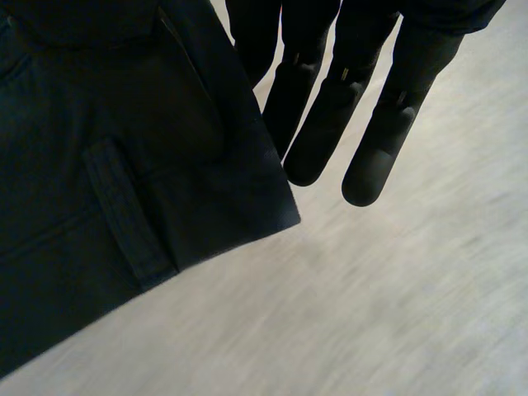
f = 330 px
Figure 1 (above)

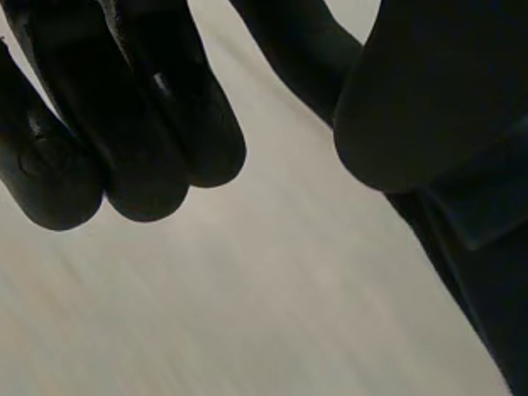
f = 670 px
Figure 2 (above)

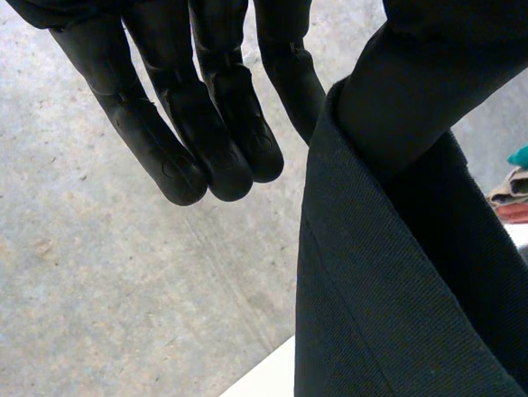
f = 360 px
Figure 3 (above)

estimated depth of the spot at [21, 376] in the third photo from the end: 43.8 cm
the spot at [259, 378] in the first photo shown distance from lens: 48.1 cm
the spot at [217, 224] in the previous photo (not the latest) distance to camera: 50.2 cm
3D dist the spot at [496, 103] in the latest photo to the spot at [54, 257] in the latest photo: 127.8 cm
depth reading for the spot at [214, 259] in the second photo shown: 49.5 cm
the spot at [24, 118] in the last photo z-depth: 64.0 cm
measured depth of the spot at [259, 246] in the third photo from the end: 53.5 cm
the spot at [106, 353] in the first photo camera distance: 46.0 cm
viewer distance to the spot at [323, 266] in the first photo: 53.9 cm
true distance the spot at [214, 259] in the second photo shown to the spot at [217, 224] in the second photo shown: 2.7 cm
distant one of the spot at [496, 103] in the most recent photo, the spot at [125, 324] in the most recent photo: the spot at [496, 103] in the most recent photo
